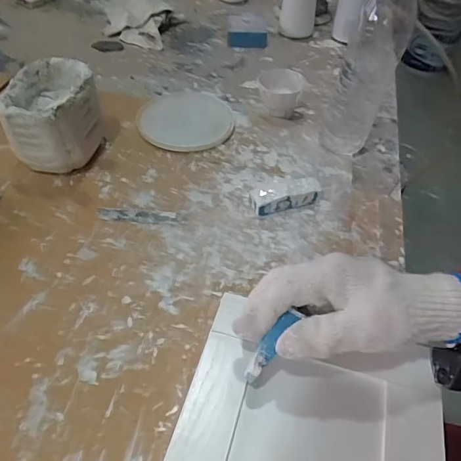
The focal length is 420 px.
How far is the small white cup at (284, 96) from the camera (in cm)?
58.7
